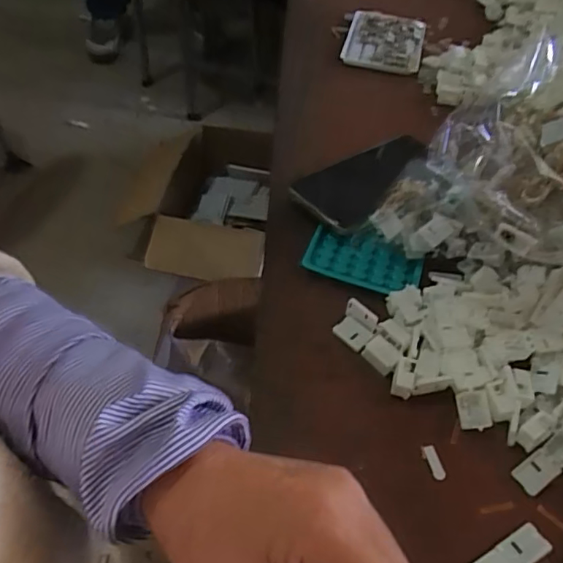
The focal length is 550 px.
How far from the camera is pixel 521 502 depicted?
1.112 feet

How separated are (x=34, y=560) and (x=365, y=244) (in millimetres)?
335

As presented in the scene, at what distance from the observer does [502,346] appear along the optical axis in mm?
398

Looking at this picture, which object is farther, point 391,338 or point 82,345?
point 391,338

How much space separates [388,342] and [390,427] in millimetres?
64

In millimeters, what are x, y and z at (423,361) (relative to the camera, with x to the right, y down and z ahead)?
(102, 58, 390)

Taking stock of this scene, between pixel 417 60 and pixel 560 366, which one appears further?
pixel 417 60

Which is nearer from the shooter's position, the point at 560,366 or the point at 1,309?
the point at 1,309

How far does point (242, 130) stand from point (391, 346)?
1343mm

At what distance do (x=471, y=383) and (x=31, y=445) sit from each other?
279 mm

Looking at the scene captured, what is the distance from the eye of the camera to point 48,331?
30.8cm

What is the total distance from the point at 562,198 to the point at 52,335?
37.2 centimetres

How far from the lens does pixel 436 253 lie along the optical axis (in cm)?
46.2

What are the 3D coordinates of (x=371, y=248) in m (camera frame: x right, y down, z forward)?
(0.077, -0.027, 0.476)

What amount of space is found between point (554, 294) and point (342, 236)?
173 mm

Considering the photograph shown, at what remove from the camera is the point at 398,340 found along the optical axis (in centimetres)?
40.5

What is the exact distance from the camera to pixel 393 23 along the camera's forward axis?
76.8cm

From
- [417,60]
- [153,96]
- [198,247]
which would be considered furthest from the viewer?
[153,96]

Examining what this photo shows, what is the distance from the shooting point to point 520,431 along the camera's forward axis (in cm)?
35.8

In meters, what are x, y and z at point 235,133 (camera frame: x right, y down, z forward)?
(-0.131, -0.424, 1.641)

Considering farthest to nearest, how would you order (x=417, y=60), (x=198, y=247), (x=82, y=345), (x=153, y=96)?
(x=153, y=96) > (x=198, y=247) > (x=417, y=60) > (x=82, y=345)

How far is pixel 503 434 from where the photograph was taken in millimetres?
369

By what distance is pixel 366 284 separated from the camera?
45.2cm
